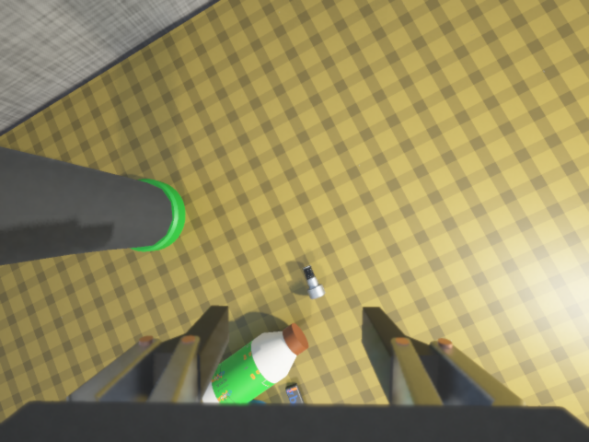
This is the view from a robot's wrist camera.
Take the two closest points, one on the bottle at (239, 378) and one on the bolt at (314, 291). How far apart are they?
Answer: ~0.032 metres
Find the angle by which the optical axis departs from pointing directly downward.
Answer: ~9 degrees
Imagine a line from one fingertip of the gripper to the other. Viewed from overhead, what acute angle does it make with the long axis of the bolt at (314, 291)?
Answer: ~68 degrees
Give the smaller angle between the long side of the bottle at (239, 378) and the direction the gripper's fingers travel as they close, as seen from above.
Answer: ~37 degrees
